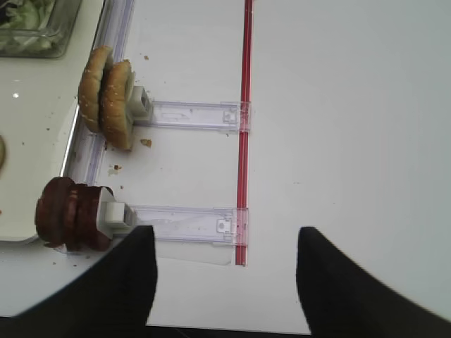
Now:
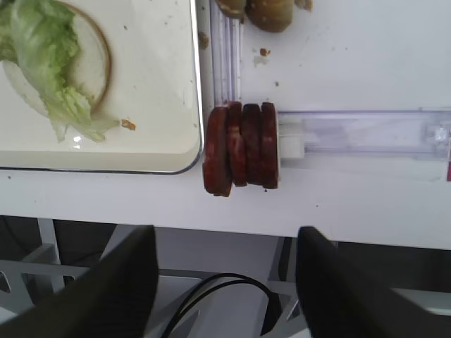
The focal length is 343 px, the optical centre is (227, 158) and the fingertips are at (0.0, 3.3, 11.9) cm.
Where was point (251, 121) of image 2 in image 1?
[88, 189]
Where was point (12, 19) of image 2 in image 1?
out of view
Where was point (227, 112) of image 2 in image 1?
[72, 184]
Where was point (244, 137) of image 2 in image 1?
[79, 198]
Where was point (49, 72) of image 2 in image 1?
out of view
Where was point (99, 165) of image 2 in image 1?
out of view
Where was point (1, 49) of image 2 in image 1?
out of view
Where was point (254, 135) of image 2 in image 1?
[87, 197]
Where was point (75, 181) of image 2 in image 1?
out of view
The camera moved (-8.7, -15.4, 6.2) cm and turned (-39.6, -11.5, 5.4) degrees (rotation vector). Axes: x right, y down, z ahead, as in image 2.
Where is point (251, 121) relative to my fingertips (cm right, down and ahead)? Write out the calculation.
In image 1: (88, 189)
Lens distortion: small
With the camera's turn undone = (88, 189) rotated by (39.6, 11.5, -5.4) degrees = (139, -58)
Disparity in y = -58 - 121 = -179 px
Pixels from centre = -58 - 158 = -216 px
Depth = (focal length * move down - pixels from centre * move ahead) / disparity = (343 * (-15.4) - (-216) * 6.2) / (-179) = (-5282.2 - (-1339.2)) / (-179) = -3943 / (-179) = 22.0 cm
Right of the camera = (x - centre x) * depth / focal length = (251 - 227) * 22.0 / 343 = 1.5 cm
Down from the camera = (y - centre y) * depth / focal length = (121 - 158) * 22.0 / 343 = -2.4 cm
From the fingertips = (right, down, depth) - fingertips = (1.5, -2.4, 22.0) - (0.0, 3.3, 11.9) = (1.5, -5.7, 10.1) cm
Between the fingers? no
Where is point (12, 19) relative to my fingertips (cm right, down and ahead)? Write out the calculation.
In image 1: out of view, so can't triangulate
Depth by eye ≈ 24.5 cm
Right of the camera ≈ -15.2 cm
Down from the camera ≈ -9.8 cm
From the fingertips = (right, down, depth) - fingertips = (-15.2, -9.8, 24.5) - (0.0, 3.3, 11.9) = (-15.2, -13.1, 12.6) cm
Between the fingers? no
